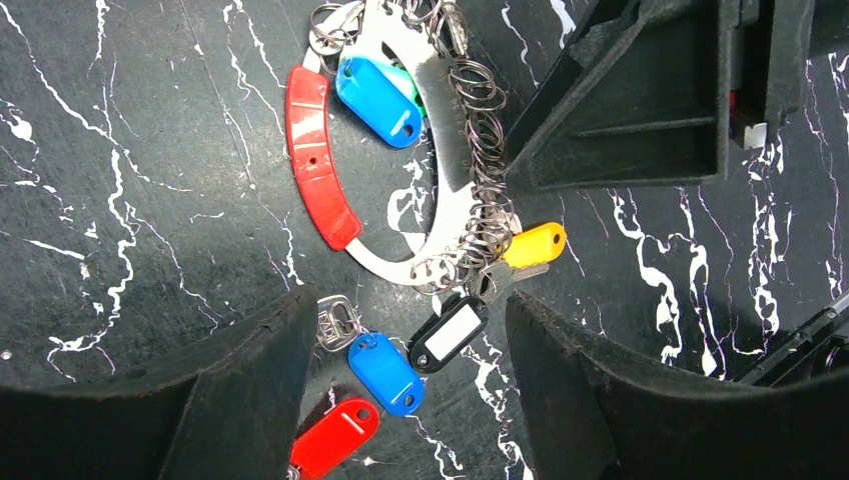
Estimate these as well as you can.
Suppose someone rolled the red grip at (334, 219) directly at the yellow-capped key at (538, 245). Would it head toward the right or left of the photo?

right

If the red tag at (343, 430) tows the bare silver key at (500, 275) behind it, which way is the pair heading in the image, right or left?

left

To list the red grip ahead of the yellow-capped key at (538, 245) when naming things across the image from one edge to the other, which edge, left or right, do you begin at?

left

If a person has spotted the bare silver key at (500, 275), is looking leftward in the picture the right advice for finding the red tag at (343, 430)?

yes

